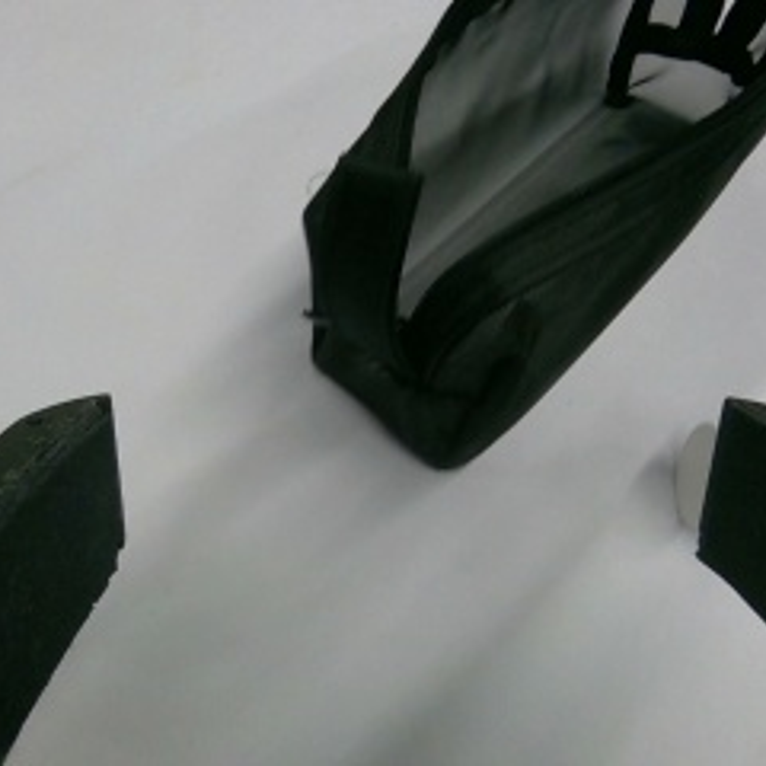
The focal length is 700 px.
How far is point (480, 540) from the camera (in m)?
0.184
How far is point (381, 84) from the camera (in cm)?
29.9
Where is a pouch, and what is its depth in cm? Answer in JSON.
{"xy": [572, 119], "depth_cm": 27.8}
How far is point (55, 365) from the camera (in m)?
0.213
